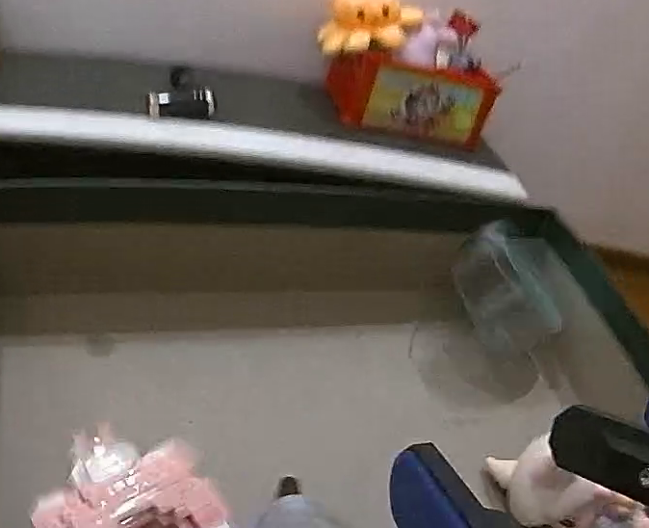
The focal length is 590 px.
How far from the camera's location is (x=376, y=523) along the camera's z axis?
0.20 metres

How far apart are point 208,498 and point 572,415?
107mm

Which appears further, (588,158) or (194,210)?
(588,158)

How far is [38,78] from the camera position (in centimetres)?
100.6

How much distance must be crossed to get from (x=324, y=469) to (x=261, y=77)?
3.788 feet

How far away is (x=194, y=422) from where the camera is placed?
0.668 ft

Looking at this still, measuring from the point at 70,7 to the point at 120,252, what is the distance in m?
1.09

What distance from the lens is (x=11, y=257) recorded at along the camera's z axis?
20.2cm

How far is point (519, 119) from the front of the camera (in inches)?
59.63

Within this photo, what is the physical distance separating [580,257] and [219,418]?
0.19 metres

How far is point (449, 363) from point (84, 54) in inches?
44.92

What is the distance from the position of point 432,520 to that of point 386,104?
3.713ft

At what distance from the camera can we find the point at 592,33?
4.545 ft

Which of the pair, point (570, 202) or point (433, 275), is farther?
point (570, 202)

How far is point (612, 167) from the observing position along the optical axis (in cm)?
169.3

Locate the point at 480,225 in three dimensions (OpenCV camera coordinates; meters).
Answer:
(0.078, -0.019, 0.287)

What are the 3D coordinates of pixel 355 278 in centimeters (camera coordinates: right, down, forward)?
(1.4, 0.7, 26.8)

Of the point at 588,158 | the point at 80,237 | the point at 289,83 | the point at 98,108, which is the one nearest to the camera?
the point at 80,237

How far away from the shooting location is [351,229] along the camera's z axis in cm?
25.6

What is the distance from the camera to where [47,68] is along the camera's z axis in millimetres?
1046

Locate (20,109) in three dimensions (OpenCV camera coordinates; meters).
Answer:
(-0.513, -0.277, 0.907)

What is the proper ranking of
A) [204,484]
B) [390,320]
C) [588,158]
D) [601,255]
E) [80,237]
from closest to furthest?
[204,484], [80,237], [390,320], [588,158], [601,255]
